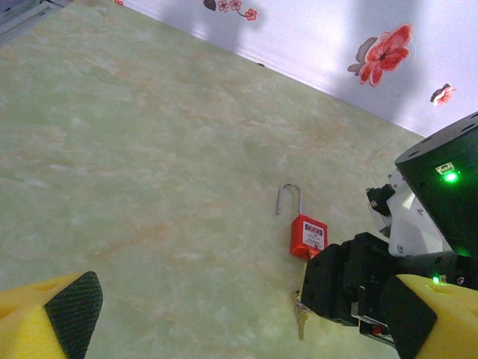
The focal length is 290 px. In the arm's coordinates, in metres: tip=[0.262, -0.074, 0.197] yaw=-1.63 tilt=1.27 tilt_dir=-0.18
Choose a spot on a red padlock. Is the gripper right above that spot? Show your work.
Red padlock: at (307, 235)
Where the gripper would land: below the picture
Gap right in the picture ≈ 0.140 m
Gap up in the picture ≈ 0.137 m
Picture right, in the arm's axes = (cos(yaw), sin(yaw)) = (cos(-1.63), sin(-1.63)) = (-0.059, -0.998)
Picture up, in the arm's axes = (-sin(yaw), cos(yaw)) = (0.998, -0.059)
Move = gap right × picture right + gap up × picture up = 0.140 × (-0.059, -0.998) + 0.137 × (0.998, -0.059) = (0.128, -0.148) m
New position = tip + move = (0.262, -0.074) + (0.128, -0.148) = (0.390, -0.222) m
Distance to move = √(0.128² + (-0.148)²) = 0.196 m
Lined up (within 0.02 m)? 0.196 ≥ 0.02, so no
